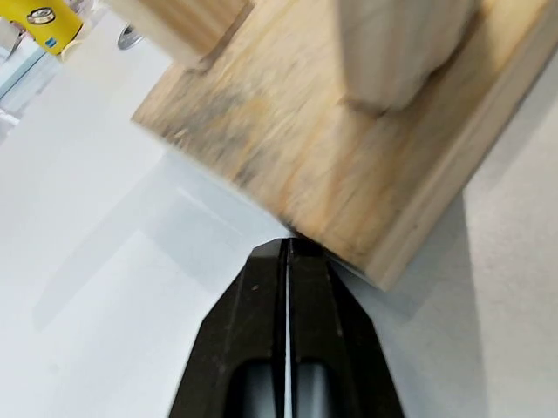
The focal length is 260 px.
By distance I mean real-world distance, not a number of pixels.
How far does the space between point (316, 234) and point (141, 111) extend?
0.125 meters

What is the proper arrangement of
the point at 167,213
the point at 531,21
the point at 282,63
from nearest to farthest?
1. the point at 531,21
2. the point at 282,63
3. the point at 167,213

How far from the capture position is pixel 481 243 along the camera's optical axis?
0.262 feet

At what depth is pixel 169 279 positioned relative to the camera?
13.2 cm

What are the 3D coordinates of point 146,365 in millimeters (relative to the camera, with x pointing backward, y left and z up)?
(-119, 62, -62)

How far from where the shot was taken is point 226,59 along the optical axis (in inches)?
5.00

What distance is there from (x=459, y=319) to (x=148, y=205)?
0.166 m

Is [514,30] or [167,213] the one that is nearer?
[514,30]

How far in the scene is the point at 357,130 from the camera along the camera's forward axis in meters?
0.078

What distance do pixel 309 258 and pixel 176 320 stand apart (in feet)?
0.266

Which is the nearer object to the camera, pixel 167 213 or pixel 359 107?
pixel 359 107

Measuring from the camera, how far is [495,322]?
0.073 meters

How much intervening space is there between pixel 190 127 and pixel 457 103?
10.5cm

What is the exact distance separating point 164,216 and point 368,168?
12.4cm

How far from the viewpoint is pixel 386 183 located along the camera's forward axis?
0.069 metres

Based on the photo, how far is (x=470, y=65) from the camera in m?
0.071

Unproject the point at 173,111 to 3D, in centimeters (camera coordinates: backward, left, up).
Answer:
(-13.2, 5.6, 5.8)

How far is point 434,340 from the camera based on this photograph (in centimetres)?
7.7

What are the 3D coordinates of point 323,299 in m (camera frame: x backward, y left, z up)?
(-0.061, -0.009, -0.017)

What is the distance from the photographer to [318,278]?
6.7 cm

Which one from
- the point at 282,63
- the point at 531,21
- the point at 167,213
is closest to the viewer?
the point at 531,21

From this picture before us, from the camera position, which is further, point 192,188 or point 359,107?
point 192,188

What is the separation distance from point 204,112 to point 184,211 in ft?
0.180
